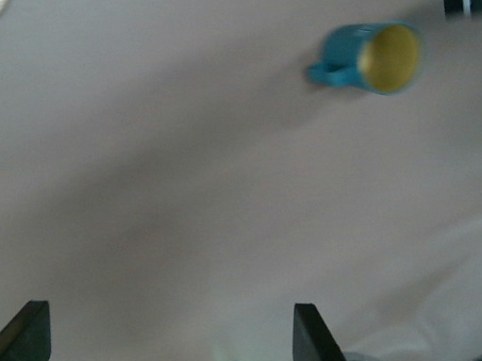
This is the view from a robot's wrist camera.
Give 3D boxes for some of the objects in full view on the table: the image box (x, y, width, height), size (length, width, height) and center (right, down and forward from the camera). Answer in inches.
- blue mug: [309, 21, 112, 74], [3.8, 3.1, 3.6], [5.7, -6.0, 20.0] in

